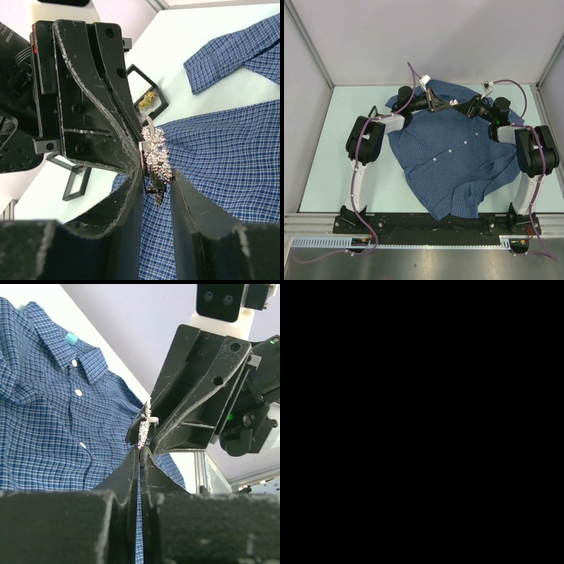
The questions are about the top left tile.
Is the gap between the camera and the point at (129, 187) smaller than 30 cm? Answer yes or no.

yes

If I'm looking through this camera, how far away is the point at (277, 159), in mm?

It's roughly 272 mm from the lens.

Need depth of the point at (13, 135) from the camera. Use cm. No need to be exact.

That's 29 cm.

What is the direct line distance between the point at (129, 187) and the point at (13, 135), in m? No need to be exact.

My estimate is 0.22 m.

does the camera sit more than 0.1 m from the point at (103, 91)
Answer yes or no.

yes

